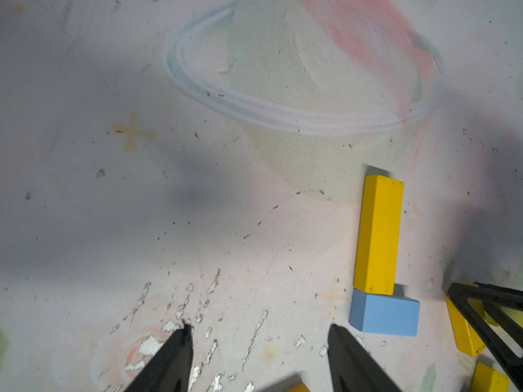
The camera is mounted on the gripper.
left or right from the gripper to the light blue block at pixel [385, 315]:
right
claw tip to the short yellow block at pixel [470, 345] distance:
238mm
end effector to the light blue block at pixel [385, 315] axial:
64mm
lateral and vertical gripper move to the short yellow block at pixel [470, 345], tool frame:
right by 193mm, down by 120mm
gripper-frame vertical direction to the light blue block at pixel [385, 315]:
down
